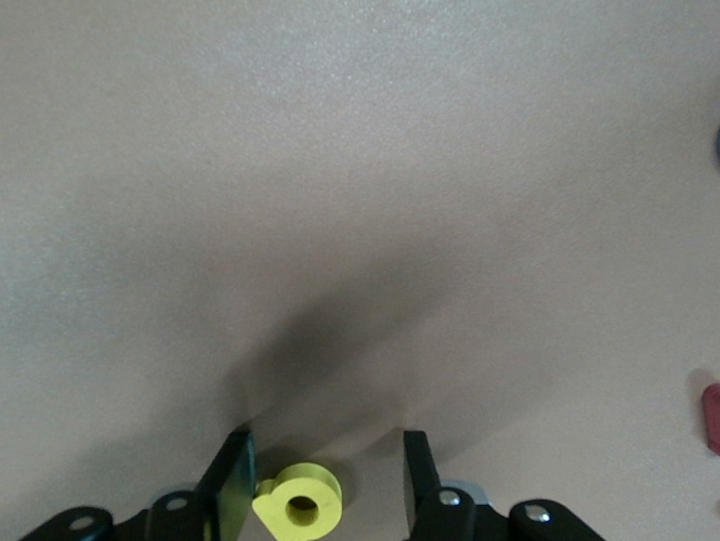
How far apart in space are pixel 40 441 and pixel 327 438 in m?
0.09

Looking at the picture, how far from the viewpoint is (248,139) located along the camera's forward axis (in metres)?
0.13

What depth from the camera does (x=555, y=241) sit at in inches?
5.87

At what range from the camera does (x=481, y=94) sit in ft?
0.45

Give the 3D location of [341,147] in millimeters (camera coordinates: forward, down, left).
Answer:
(136, -34, 5)

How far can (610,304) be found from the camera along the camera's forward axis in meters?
0.16

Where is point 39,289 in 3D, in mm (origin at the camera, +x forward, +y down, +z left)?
(136, 6, 91)

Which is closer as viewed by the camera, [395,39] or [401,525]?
[395,39]

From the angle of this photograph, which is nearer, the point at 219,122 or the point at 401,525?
the point at 219,122

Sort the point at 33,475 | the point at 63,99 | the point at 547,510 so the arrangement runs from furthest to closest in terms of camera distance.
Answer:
the point at 33,475, the point at 63,99, the point at 547,510

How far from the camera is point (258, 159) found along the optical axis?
0.14m

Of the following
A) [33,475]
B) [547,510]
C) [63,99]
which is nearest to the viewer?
[547,510]

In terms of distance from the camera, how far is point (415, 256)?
5.73 inches

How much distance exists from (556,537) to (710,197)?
0.12 metres

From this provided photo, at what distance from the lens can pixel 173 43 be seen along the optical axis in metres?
0.12

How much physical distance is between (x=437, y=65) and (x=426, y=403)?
0.10m

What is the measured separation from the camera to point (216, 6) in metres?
0.12

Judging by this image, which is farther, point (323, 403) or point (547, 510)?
point (323, 403)

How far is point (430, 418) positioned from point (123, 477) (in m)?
0.10

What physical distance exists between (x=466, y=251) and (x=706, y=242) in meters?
0.08

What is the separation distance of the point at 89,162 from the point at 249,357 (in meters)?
0.07

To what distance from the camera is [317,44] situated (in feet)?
0.42

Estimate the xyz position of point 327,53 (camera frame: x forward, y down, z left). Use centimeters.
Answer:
(13.0, -5.8, 0.9)
